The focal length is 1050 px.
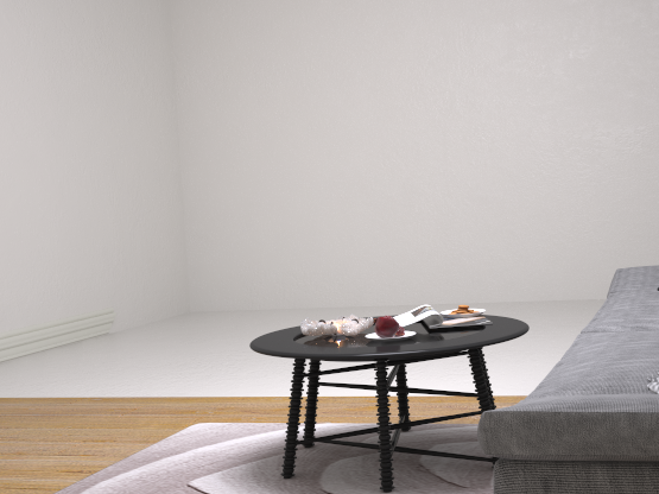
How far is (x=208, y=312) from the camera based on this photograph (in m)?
9.02

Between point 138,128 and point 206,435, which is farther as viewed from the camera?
point 138,128

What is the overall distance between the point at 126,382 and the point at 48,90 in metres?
2.63

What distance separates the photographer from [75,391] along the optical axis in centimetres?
556

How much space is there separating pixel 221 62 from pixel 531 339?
160 inches

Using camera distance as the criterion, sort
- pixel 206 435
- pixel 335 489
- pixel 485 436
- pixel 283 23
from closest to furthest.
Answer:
1. pixel 485 436
2. pixel 335 489
3. pixel 206 435
4. pixel 283 23

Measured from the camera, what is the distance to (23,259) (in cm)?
706

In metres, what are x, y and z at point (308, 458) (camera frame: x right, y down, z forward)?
(-0.07, 0.73, 3.68)

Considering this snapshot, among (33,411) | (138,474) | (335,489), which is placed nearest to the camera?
(335,489)

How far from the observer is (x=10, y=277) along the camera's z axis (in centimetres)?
693

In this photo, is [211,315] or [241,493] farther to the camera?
[211,315]

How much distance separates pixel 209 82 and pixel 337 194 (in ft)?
4.92

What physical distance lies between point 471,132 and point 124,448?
4.86 m

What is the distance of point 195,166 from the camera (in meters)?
9.10

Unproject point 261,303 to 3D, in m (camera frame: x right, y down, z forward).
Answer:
(-0.57, 0.47, 8.98)

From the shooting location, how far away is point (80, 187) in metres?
7.71

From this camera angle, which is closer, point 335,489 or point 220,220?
point 335,489

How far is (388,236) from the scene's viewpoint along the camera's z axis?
28.0 ft

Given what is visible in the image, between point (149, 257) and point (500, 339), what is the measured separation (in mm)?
5699

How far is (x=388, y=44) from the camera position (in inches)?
332

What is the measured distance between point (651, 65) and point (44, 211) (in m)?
4.52

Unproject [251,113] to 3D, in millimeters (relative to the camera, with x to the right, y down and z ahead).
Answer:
(-660, -1130, 8888)

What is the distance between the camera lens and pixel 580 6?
311 inches
